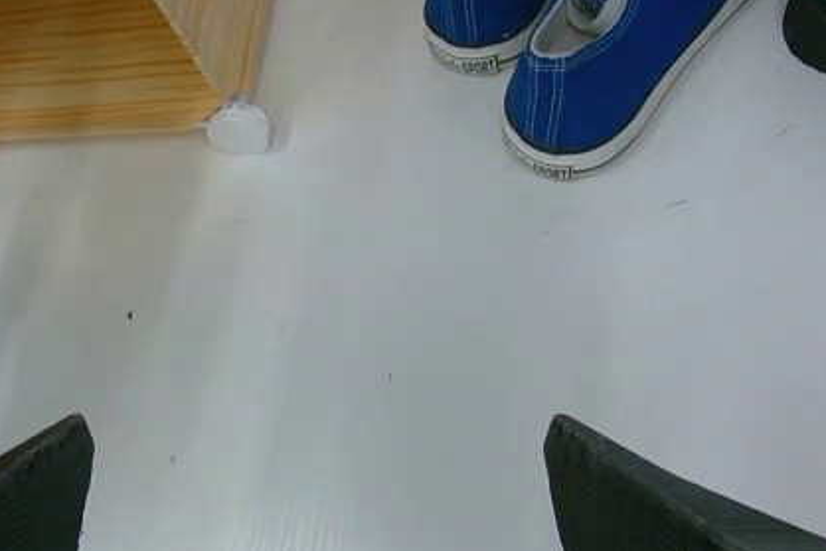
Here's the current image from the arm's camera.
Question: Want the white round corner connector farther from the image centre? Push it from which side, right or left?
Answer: right

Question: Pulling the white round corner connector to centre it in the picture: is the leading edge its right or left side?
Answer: right

